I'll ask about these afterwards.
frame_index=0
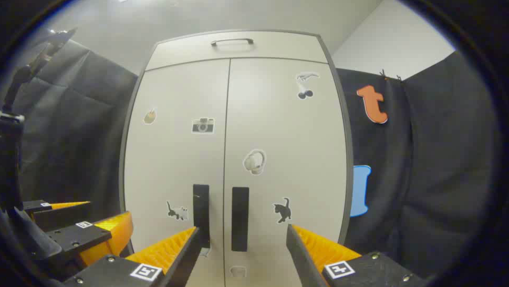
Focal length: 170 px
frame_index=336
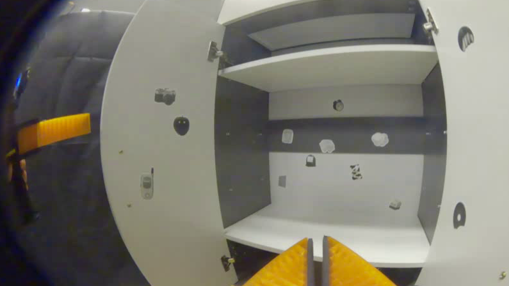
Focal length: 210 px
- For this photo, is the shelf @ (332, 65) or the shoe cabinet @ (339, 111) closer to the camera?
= shelf
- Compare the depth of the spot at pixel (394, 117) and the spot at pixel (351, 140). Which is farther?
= spot at pixel (351, 140)
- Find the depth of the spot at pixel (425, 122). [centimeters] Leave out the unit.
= 37.4
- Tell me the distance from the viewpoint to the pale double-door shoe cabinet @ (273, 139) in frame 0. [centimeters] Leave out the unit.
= 32.7
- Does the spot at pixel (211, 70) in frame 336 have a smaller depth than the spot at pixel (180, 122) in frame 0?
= No.
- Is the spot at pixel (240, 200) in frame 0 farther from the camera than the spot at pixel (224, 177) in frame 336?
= No.
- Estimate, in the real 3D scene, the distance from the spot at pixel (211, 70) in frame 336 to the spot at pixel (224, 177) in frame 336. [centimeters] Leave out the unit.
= 27.9
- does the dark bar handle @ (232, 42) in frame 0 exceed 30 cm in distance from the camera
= Yes.
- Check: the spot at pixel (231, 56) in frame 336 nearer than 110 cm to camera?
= Yes.
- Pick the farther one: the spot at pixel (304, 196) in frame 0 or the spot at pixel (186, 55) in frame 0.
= spot at pixel (186, 55) in frame 0
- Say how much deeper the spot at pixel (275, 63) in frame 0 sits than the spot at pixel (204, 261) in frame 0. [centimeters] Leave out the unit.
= 10.5
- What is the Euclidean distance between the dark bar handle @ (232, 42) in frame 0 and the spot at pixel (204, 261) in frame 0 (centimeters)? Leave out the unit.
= 63.9
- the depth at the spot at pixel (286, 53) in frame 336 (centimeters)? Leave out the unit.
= 60.2
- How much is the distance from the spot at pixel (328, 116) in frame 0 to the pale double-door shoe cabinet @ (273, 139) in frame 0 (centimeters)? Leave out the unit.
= 13.8
